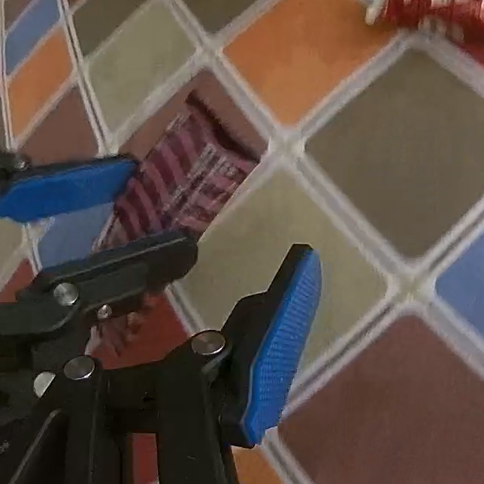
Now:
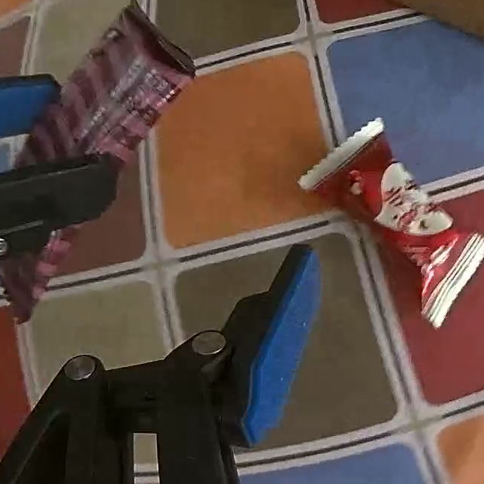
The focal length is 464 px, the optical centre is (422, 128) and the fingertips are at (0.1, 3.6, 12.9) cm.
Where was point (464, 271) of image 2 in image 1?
out of view
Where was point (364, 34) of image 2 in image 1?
out of view
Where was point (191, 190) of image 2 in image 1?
[284, 84]
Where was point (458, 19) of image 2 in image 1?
out of view
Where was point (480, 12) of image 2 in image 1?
out of view
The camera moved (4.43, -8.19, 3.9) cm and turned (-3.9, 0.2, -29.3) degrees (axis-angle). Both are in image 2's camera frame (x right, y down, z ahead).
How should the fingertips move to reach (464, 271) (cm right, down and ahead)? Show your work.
Match in image 1: out of view, so can't triangulate
Estimated depth ≈ 14.7 cm
Right of the camera ≈ 1.4 cm
Down from the camera ≈ 4.7 cm
Offset = (right, down, depth) - fingertips = (1.4, 4.7, 14.7) - (0.1, 3.6, 12.9) = (1.3, 1.1, 1.8) cm
Between the fingers? maybe
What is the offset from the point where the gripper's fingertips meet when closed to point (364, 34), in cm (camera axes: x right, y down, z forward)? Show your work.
Match in image 1: out of view, so can't triangulate
Estimated depth ≈ 18.8 cm
Right of the camera = (x - centre x) × depth / focal length = (364 - 422) × 18.8 / 464 = -2.4 cm
Down from the camera = (y - centre y) × depth / focal length = (34 - 128) × 18.8 / 464 = -3.8 cm
Offset = (right, down, depth) - fingertips = (-2.4, -3.8, 18.8) - (0.1, 3.6, 12.9) = (-2.5, -7.4, 5.9) cm
Between the fingers? no
